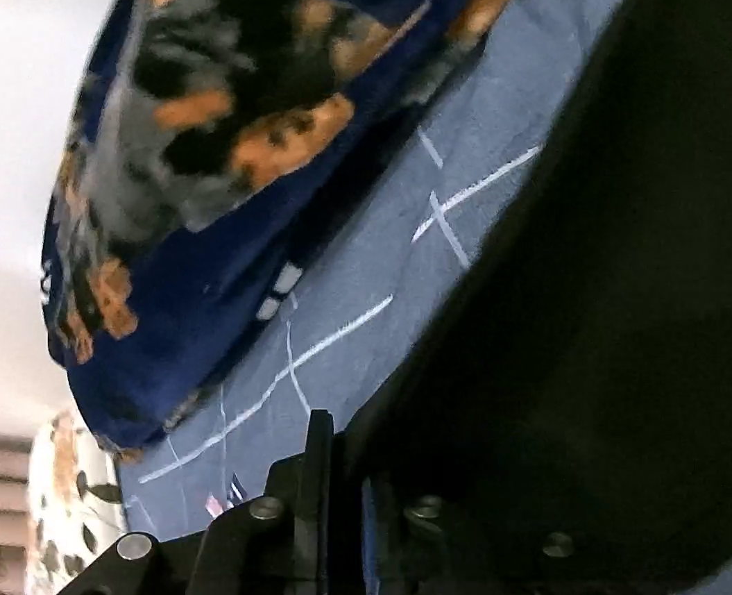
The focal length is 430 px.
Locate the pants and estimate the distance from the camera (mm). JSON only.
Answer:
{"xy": [656, 294], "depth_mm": 108}

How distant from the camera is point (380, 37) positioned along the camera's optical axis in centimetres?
15.2

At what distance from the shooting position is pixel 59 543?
21.12 inches

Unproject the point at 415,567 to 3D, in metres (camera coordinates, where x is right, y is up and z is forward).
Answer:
(0.010, -0.049, 0.067)

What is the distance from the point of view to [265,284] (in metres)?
0.231

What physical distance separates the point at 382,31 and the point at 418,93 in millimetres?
35

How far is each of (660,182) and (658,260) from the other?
0.025m

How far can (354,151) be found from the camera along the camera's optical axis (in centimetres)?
19.3

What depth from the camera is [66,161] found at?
0.285m

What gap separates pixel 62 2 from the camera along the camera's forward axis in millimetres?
204

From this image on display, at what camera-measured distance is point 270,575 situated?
0.064m

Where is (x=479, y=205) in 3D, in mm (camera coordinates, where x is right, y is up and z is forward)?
(45, 36, 163)

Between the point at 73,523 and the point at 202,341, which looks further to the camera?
the point at 73,523

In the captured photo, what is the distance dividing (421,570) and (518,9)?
0.207m

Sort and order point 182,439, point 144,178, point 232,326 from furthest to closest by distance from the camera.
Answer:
1. point 182,439
2. point 232,326
3. point 144,178

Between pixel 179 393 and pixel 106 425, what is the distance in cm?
16.5

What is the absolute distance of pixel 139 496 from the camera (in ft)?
1.472
